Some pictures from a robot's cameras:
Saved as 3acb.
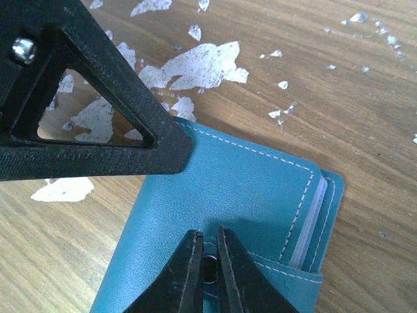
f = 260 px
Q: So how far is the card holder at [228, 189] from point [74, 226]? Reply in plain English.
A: ~3.4 in
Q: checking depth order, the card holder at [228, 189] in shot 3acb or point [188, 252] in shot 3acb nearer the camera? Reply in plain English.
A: Point [188, 252] in shot 3acb, I think.
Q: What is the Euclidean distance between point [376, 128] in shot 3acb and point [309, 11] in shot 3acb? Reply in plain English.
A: That's roughly 2.7 in.
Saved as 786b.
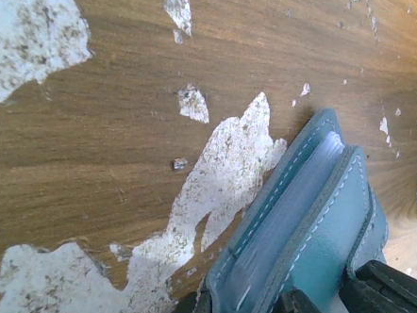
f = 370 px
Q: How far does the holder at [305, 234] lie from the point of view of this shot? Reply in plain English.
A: It's roughly 3.6 in from the lens.
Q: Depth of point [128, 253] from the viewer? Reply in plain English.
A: Approximately 3.0 in.
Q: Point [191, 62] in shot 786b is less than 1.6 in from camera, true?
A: Nope
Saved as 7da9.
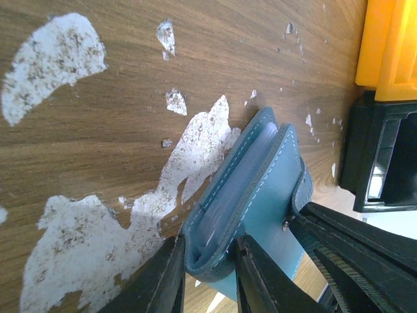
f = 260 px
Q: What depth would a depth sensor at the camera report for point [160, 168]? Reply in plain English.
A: I'd say 3.3 in.
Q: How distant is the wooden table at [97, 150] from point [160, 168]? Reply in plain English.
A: It's about 0.9 in.
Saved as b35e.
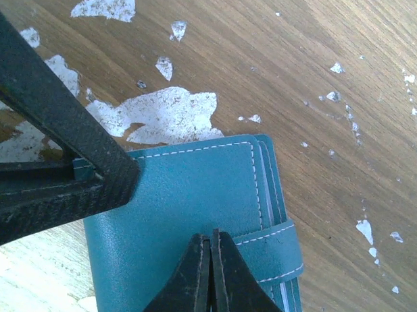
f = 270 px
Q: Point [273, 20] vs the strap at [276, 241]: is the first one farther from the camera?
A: Yep
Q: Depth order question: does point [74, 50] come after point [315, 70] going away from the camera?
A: Nope
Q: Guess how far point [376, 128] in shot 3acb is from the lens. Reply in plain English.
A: Its depth is about 4.5 in.
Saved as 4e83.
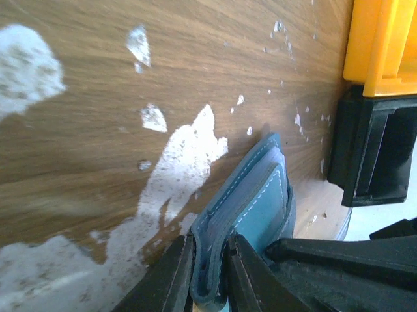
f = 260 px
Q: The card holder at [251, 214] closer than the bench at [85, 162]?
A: Nope
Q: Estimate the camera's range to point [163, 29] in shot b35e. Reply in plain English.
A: Estimated at 4.7 in.
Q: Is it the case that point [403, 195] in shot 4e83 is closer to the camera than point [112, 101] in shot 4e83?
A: Nope
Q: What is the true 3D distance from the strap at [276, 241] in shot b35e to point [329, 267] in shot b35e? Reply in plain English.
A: roughly 1.8 in
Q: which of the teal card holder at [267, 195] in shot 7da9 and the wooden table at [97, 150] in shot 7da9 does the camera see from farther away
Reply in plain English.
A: That's the teal card holder.
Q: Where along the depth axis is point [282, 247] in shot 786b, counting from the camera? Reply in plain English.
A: Roughly 3.7 in from the viewpoint.
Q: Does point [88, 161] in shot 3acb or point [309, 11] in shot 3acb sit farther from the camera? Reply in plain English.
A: The farther one is point [309, 11] in shot 3acb.
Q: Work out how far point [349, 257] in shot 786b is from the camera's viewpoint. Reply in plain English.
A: Somewhere near 4.6 in.
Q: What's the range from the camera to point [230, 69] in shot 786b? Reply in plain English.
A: I'd estimate 3.5 in.
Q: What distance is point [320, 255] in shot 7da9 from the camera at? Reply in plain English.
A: Around 4.5 in.
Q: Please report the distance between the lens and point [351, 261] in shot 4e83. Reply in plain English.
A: I'd estimate 4.1 in.
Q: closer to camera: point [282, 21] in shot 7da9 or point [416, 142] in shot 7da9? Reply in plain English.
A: Point [282, 21] in shot 7da9 is closest.
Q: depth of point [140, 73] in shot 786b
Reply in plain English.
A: 2.8 in, roughly.
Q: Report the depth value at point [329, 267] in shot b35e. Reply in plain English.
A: About 5.0 in.
